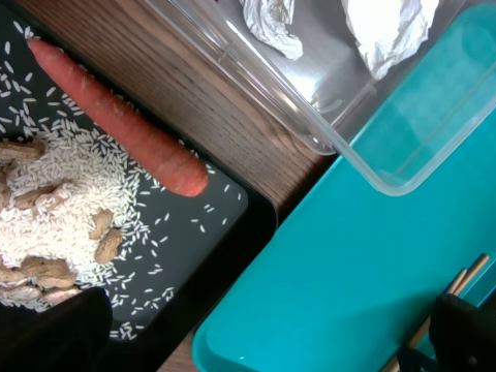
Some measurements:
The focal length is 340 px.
If a hand at the photo's centre reaches for the carrot, does it go right or left?
left
Poking the carrot so it moves away from the image's vertical centre line: right or left side?
right
